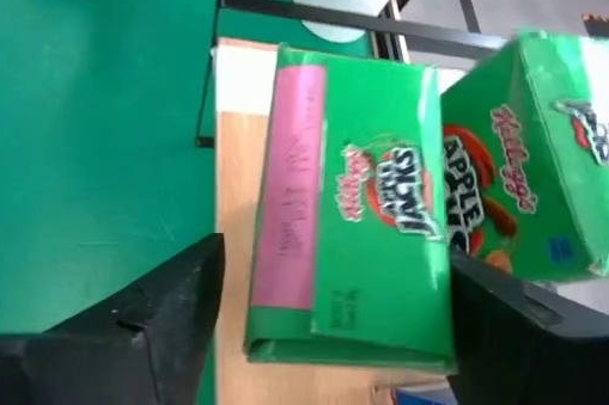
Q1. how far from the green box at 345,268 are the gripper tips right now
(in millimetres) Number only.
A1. 31

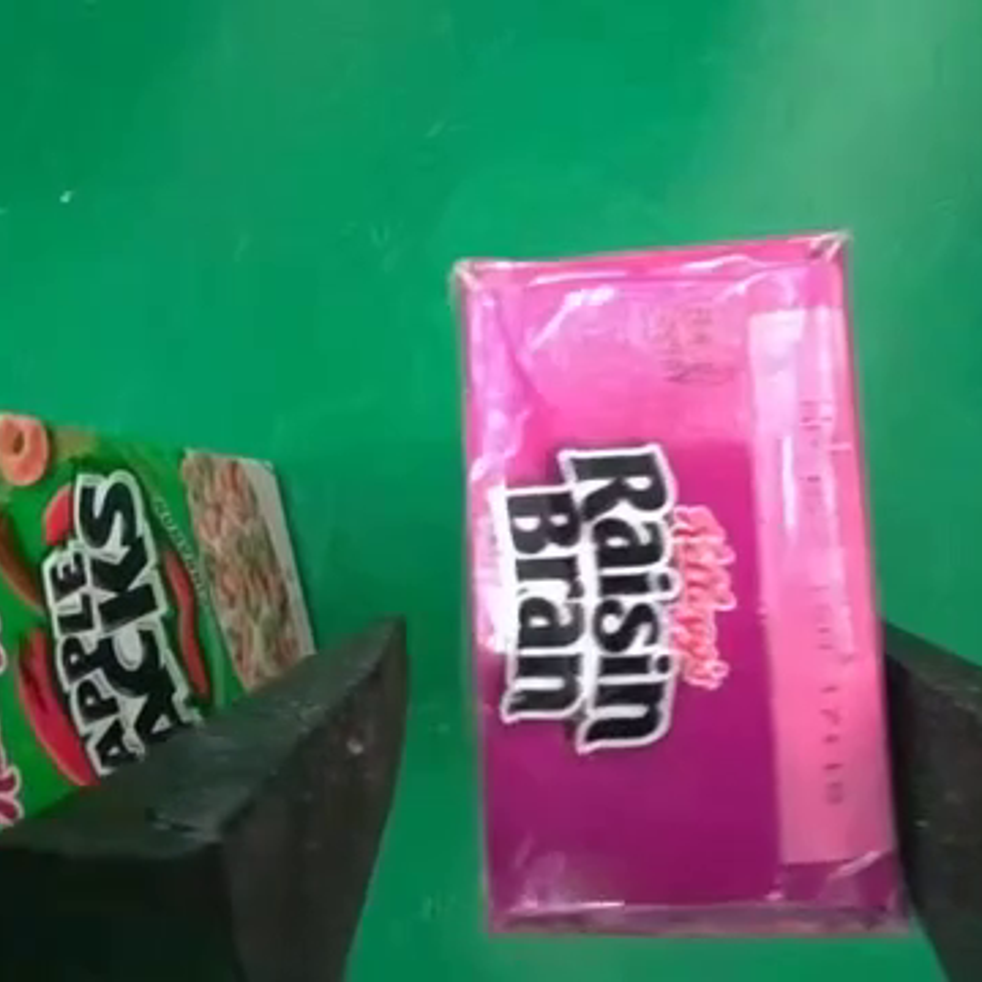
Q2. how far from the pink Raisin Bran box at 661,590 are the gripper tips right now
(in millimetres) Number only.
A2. 27

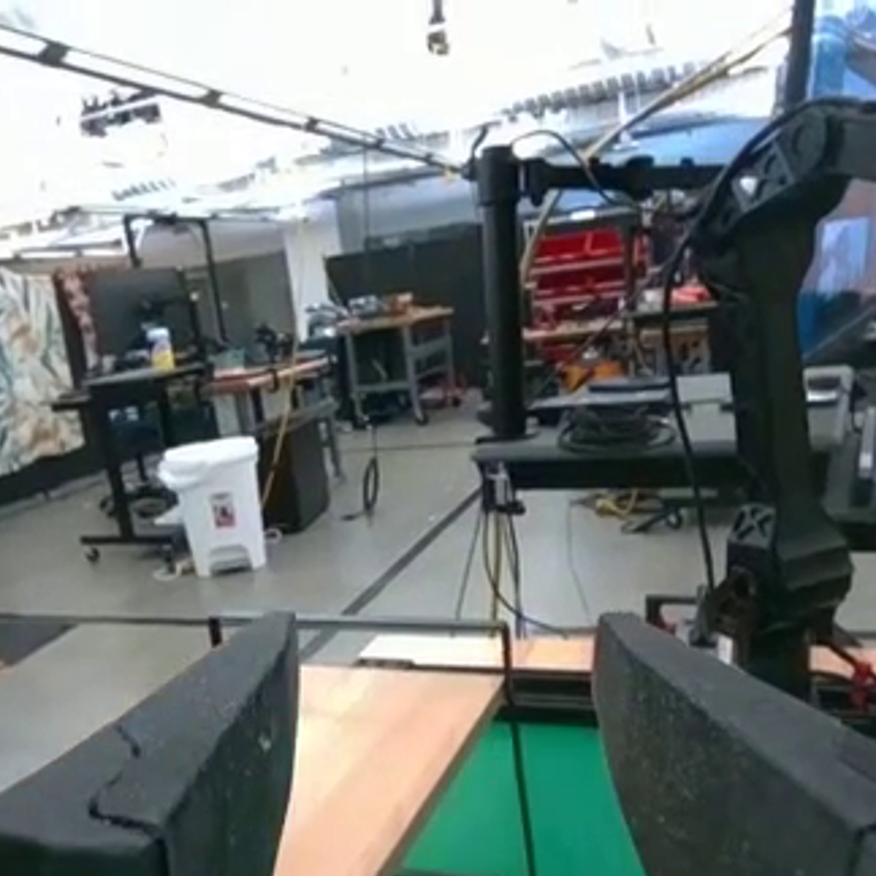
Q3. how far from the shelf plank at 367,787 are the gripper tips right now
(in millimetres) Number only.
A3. 323

